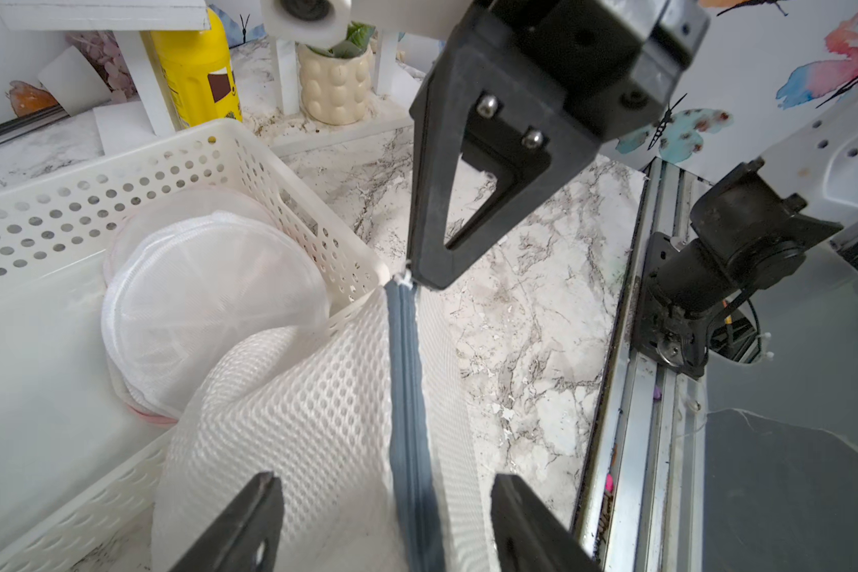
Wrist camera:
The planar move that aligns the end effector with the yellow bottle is 195 mm left and 134 mm up.
